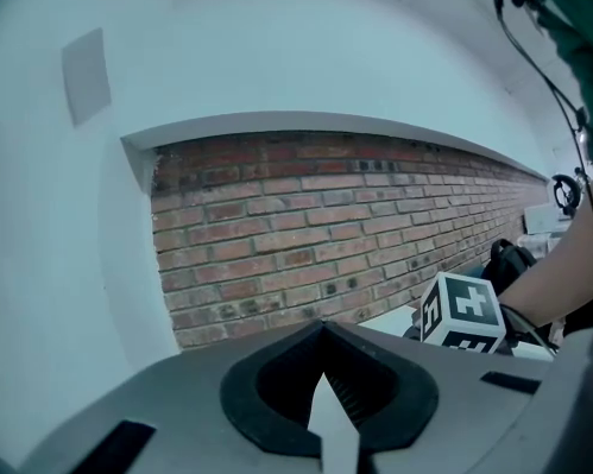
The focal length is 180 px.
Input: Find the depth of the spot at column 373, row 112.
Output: 48.3 centimeters.
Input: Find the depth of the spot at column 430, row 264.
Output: 63.2 centimeters.
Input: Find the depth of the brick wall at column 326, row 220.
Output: 57.4 centimeters.
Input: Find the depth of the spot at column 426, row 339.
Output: 13.5 centimeters.
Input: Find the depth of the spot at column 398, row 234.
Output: 61.6 centimeters.
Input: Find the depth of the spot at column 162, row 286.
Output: 47.3 centimeters.
